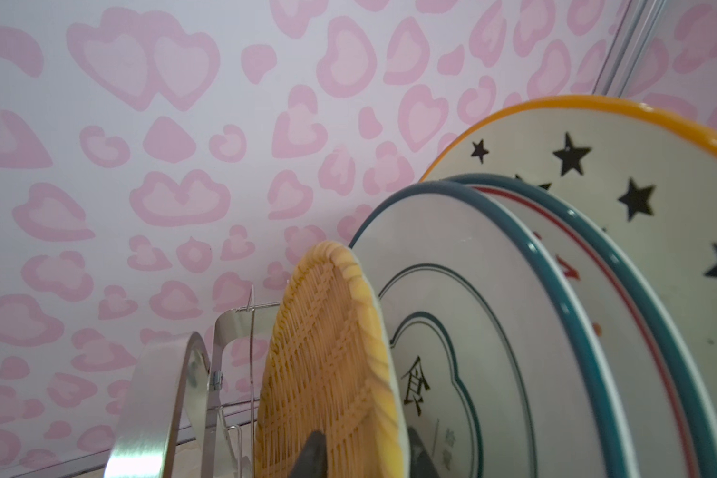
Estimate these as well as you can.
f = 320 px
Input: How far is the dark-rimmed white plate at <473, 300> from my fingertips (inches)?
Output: Approximately 2in.
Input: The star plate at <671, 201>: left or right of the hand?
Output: Right, I think.
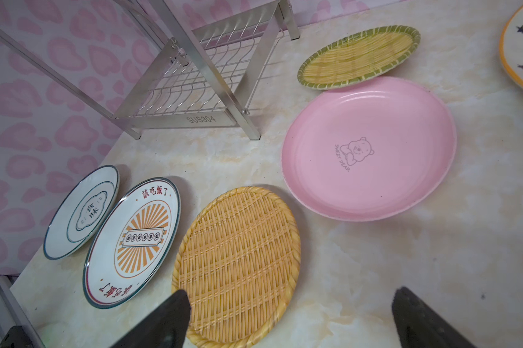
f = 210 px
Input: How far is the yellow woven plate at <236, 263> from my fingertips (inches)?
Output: Approximately 7in.
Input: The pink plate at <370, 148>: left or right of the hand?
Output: Right, I think.
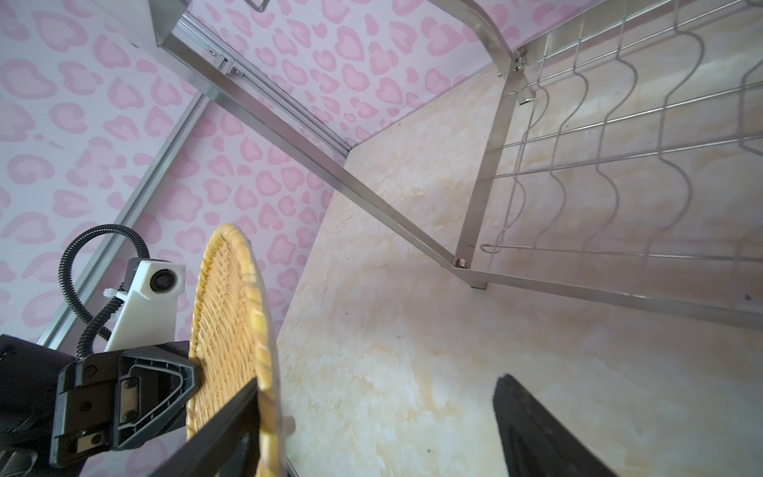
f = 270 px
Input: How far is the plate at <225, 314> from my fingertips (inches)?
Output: Approximately 5in.
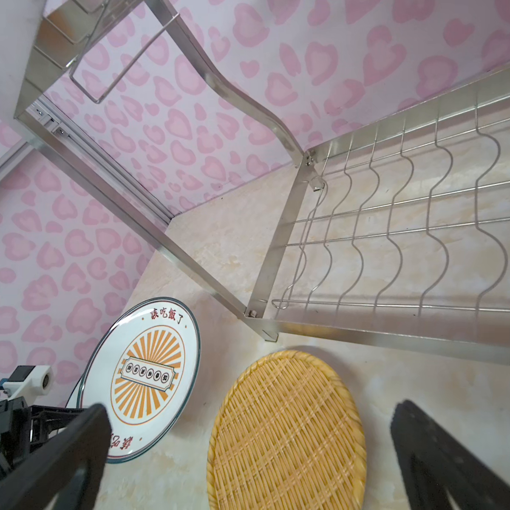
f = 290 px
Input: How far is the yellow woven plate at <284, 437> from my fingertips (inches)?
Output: Approximately 9in.
